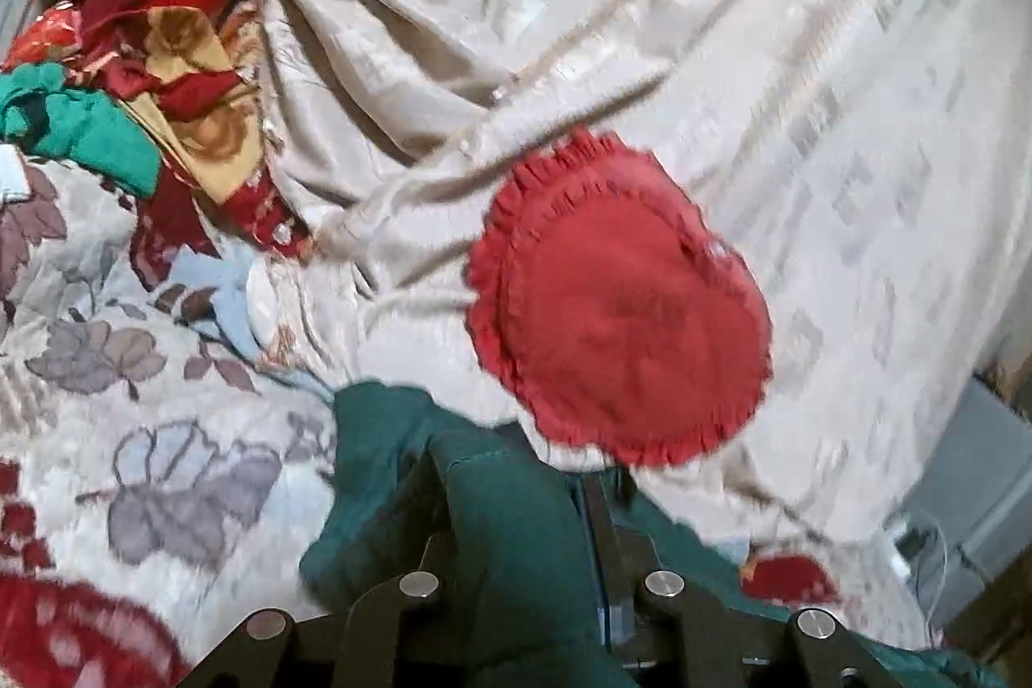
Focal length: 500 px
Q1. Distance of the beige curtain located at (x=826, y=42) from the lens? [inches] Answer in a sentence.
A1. From where the picture was taken, the beige curtain located at (x=826, y=42) is about 23.8in away.

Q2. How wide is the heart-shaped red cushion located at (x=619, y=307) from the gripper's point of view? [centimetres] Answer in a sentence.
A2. Width-wise, the heart-shaped red cushion located at (x=619, y=307) comes in at 31.6cm.

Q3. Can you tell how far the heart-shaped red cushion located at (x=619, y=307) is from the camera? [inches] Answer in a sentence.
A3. Looking through the camera, the heart-shaped red cushion located at (x=619, y=307) is about 22.3in away.

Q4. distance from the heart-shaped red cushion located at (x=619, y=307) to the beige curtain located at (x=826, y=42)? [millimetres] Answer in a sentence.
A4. Taking depth into account, the heart-shaped red cushion located at (x=619, y=307) and the beige curtain located at (x=826, y=42) are 626mm apart.

